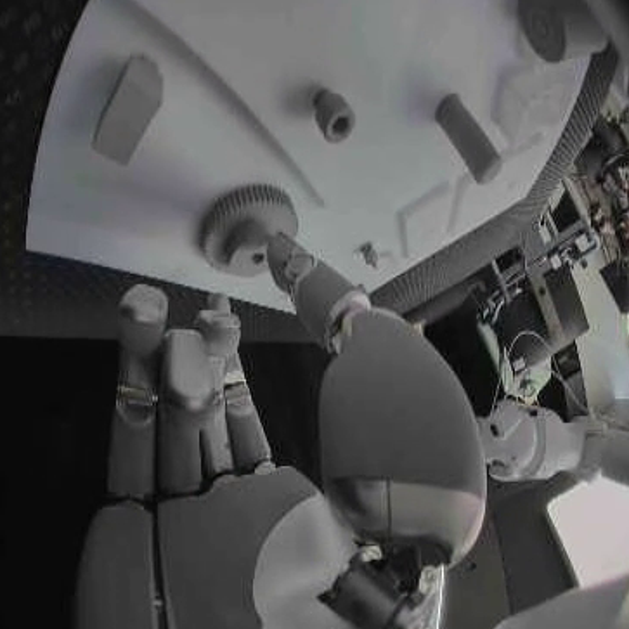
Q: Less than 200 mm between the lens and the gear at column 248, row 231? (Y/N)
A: Y
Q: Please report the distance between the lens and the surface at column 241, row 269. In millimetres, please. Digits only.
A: 136
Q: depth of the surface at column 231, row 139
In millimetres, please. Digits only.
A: 88
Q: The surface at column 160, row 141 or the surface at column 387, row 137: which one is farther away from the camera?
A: surface at column 387, row 137
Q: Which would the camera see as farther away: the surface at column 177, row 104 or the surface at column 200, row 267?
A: surface at column 200, row 267
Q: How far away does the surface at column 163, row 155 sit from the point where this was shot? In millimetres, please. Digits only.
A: 76
